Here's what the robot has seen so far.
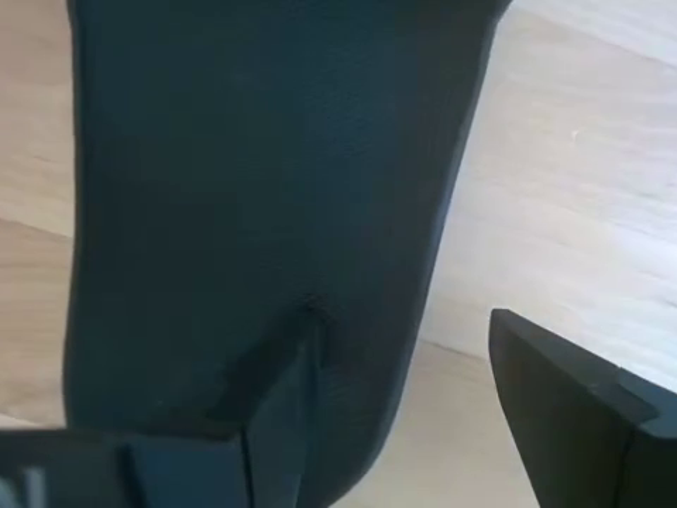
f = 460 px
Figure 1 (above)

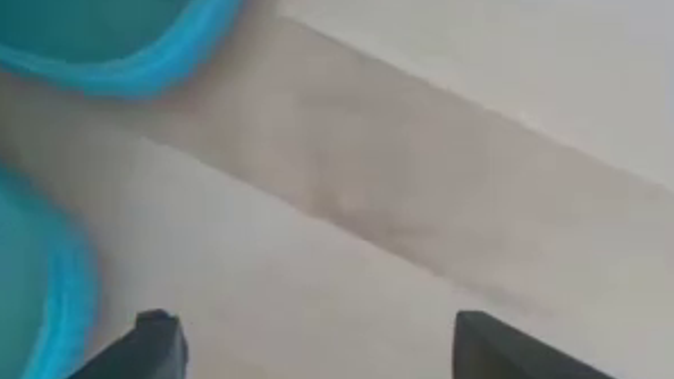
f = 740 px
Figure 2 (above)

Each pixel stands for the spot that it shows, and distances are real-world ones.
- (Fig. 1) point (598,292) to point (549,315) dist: 1.6 centimetres.
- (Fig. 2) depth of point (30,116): 21.2 centimetres.
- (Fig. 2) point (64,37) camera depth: 20.0 centimetres.
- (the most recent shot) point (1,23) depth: 20.0 centimetres.
